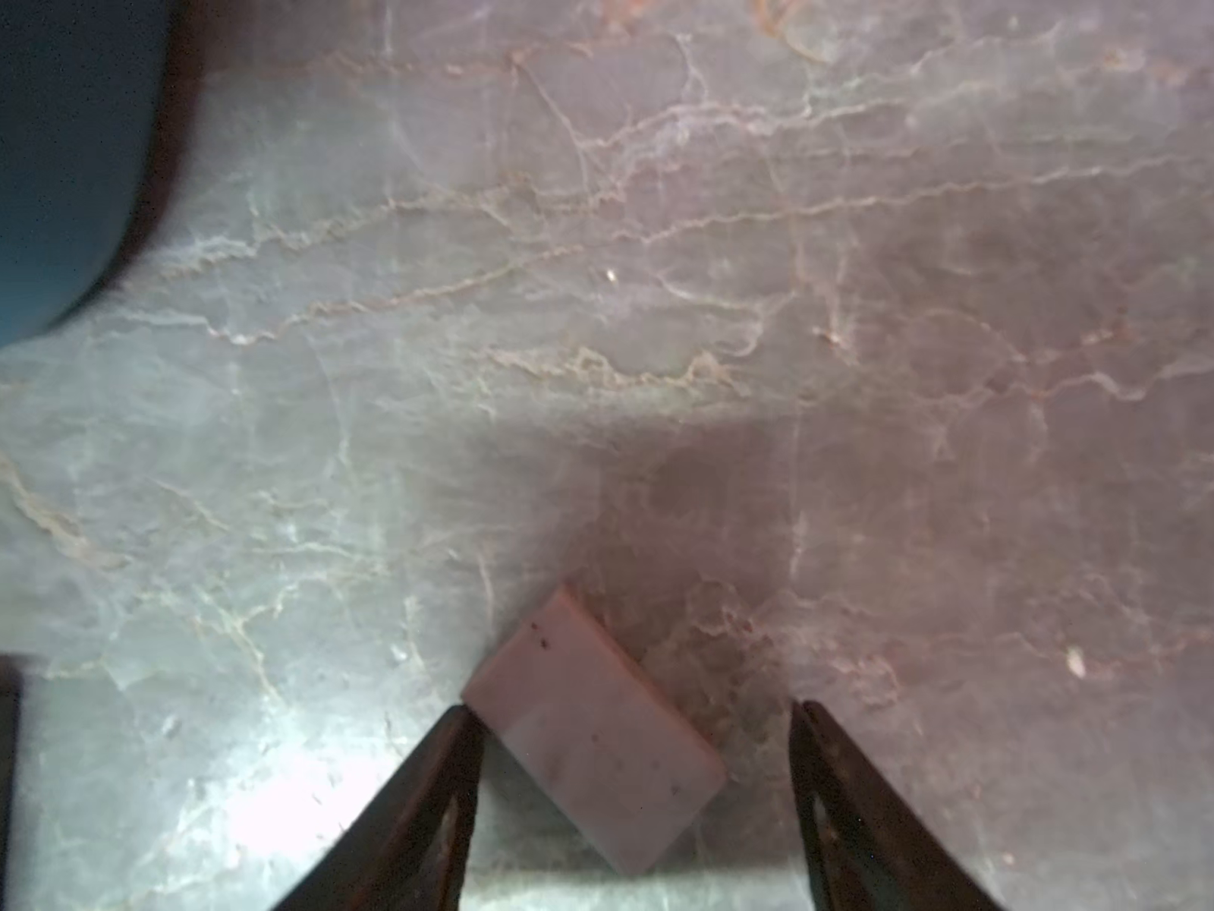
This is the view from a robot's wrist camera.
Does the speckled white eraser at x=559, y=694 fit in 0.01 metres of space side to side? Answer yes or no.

No

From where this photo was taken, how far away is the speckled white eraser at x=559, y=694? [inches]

Around 4 inches

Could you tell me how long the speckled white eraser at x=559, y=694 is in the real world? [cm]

Around 4 centimetres

